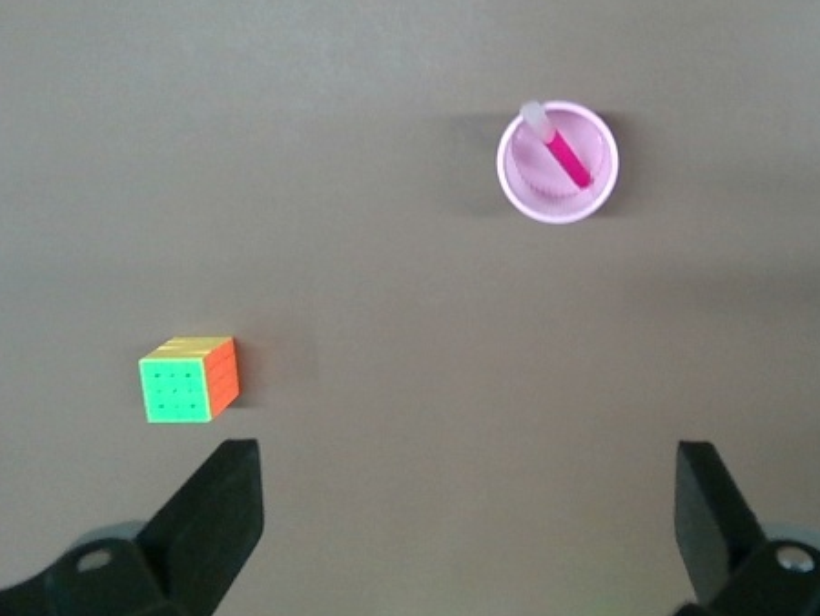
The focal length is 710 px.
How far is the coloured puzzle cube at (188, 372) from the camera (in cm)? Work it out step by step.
Real size ≈ 7.7 cm
Edges: (188, 338), (188, 421)
Size in the image = 421 − 338 = 83 px
Depth = focal length × real size / size in the image = 710 × 7.7 / 83 = 65.9 cm
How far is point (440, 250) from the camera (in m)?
0.644
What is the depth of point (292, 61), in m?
0.624
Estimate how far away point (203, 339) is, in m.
0.668
